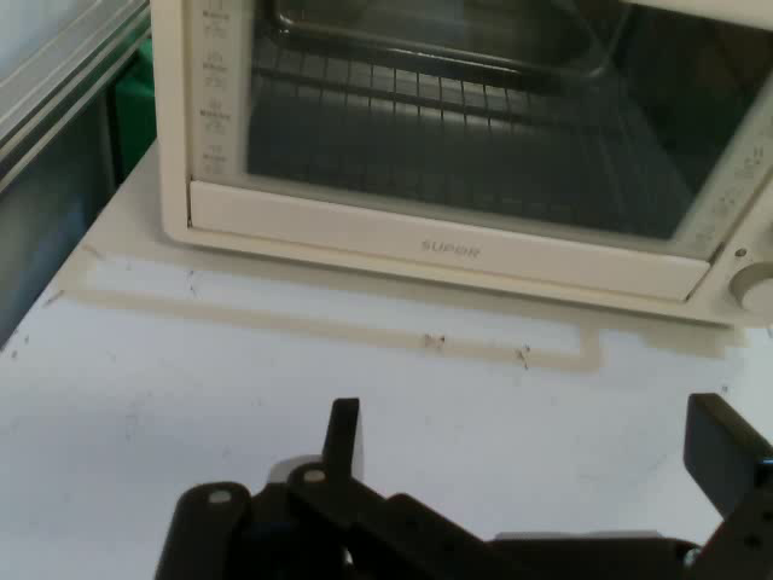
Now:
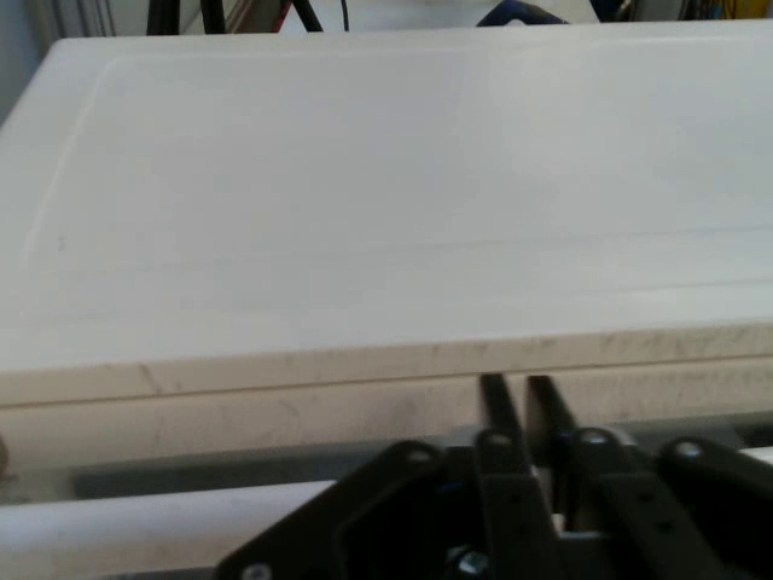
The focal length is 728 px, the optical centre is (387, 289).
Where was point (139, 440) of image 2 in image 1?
out of view
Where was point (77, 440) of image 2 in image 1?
out of view
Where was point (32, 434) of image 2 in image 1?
out of view
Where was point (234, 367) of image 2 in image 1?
out of view
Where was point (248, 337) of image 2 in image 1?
out of view
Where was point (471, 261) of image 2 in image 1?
out of view
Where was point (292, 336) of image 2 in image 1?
out of view
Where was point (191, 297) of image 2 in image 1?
out of view
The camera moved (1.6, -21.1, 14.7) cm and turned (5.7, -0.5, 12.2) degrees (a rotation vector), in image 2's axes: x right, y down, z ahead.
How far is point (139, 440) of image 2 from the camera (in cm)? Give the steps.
Same point in image 1: out of view, so can't triangulate
Depth by eye ≈ 26.5 cm
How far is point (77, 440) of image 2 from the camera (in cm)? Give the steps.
Same point in image 1: out of view, so can't triangulate
Depth by eye ≈ 26.2 cm
